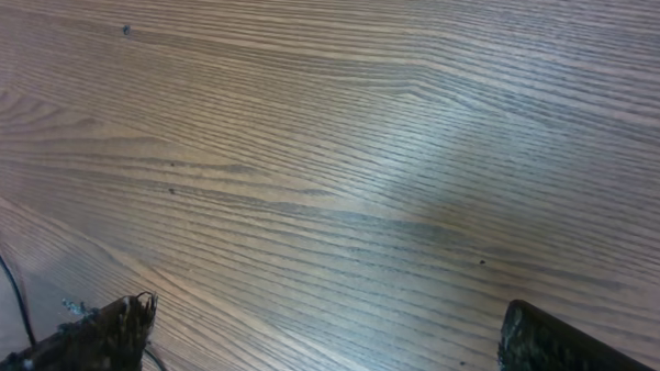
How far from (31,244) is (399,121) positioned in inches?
16.99

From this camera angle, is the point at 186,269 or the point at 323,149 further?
the point at 186,269

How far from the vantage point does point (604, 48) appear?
20.3 cm

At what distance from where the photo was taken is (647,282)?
20.2cm

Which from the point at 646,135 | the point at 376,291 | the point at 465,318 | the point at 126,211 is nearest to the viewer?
the point at 646,135

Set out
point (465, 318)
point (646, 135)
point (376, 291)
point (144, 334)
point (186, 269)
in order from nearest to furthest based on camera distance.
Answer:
point (144, 334), point (646, 135), point (465, 318), point (376, 291), point (186, 269)

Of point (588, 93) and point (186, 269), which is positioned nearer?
point (588, 93)

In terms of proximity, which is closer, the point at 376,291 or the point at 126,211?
the point at 376,291

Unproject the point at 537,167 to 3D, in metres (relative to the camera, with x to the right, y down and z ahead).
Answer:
(0.128, -0.011, 0.218)

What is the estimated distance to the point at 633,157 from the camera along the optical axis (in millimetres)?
201

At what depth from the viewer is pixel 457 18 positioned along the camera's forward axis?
23.0 cm

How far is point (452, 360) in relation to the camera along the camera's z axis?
244 millimetres

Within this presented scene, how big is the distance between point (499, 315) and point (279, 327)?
0.546 feet

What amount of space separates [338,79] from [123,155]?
22.6 cm

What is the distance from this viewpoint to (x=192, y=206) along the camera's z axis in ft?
1.035

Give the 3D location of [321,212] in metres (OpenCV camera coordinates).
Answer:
(-0.007, 0.020, 0.272)

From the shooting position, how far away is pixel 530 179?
0.220 m

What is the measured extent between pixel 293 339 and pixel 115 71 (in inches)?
11.70

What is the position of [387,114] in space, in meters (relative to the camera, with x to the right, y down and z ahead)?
(0.040, -0.050, 0.249)

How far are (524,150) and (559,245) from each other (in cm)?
6.2

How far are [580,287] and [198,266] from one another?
28.9 cm

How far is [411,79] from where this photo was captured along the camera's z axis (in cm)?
24.2

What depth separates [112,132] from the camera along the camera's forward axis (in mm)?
345
